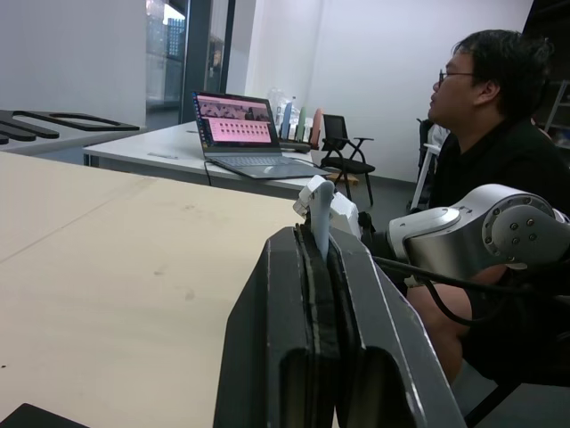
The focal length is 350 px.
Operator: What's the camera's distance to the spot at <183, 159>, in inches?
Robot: 42.0 in
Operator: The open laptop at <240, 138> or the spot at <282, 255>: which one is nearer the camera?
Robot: the spot at <282, 255>
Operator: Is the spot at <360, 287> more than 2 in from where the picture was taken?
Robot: yes
